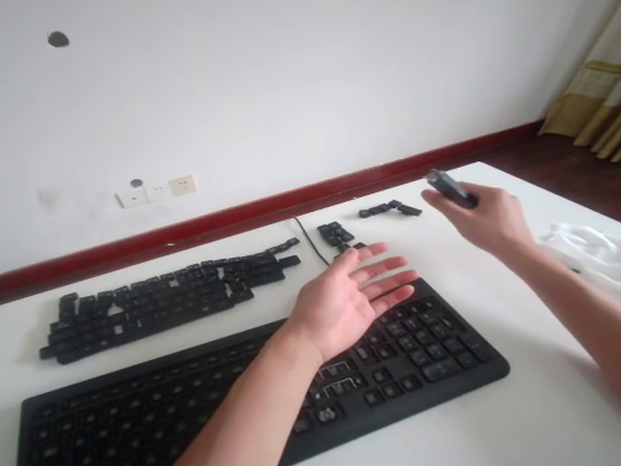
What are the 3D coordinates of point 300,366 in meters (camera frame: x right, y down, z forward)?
(-0.010, 0.145, 0.323)

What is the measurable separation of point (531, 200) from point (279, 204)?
1.052m

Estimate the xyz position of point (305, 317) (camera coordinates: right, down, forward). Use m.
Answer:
(-0.006, 0.098, 0.344)

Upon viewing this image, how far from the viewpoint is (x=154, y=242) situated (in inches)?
53.08

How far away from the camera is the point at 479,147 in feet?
7.290

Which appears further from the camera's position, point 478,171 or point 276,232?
point 478,171

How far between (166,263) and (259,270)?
0.128 m

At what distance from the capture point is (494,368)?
0.375 metres

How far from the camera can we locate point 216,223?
136.3cm

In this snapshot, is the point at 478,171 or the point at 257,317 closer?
the point at 257,317

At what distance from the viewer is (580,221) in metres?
0.568

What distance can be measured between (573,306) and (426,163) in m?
1.859

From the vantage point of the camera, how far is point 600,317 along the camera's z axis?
13.65 inches

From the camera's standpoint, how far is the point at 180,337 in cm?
39.9

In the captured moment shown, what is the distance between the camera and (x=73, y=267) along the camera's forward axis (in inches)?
48.96

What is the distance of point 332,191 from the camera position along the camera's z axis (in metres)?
1.729

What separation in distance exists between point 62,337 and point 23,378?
0.057 m

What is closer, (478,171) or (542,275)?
(542,275)

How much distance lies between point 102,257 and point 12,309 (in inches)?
37.31

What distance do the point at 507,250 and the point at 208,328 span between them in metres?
0.329

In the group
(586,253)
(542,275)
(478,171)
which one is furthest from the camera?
(478,171)

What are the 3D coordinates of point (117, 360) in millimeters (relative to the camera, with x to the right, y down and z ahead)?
(-195, 170, 379)

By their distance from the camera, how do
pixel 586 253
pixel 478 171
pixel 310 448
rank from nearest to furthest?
pixel 310 448, pixel 586 253, pixel 478 171
